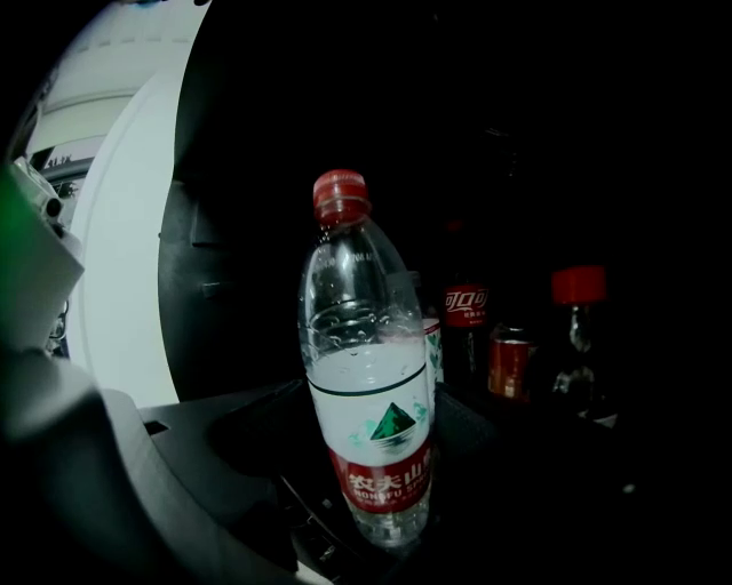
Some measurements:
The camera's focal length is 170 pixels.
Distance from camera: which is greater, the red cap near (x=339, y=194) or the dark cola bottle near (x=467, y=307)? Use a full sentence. Looking at the red cap near (x=339, y=194) and the dark cola bottle near (x=467, y=307), the one further back is the dark cola bottle.
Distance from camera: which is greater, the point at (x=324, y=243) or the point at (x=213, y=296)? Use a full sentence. Looking at the point at (x=324, y=243) and the point at (x=213, y=296), the one further back is the point at (x=213, y=296).
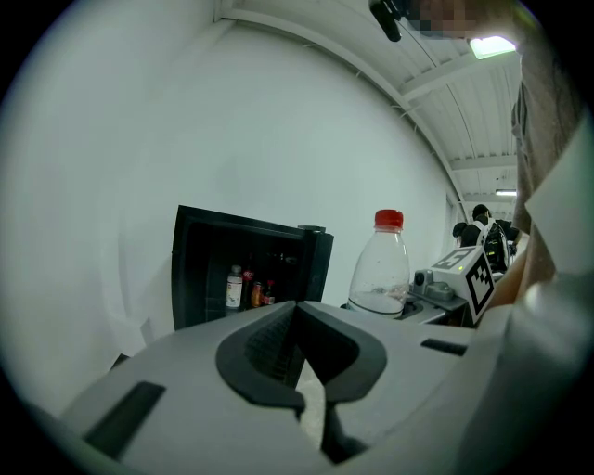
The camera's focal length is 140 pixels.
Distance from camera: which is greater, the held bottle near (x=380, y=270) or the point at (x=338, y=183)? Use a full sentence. Looking at the held bottle near (x=380, y=270) and the point at (x=338, y=183), the one further back is the point at (x=338, y=183).
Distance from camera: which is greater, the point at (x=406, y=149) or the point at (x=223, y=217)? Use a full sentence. Looking at the point at (x=406, y=149) and the point at (x=223, y=217), the one further back is the point at (x=406, y=149).
